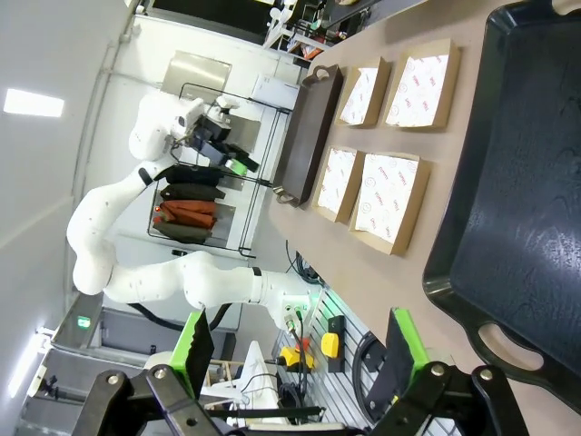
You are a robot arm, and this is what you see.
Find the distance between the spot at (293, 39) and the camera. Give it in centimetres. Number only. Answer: 296.9
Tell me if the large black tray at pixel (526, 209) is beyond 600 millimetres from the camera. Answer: Nope.
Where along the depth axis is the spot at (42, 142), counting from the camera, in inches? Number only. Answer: 92.8
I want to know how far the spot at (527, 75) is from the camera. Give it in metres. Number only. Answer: 0.280
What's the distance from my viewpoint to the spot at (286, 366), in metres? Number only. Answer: 0.904
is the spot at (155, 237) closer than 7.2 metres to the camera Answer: Yep.
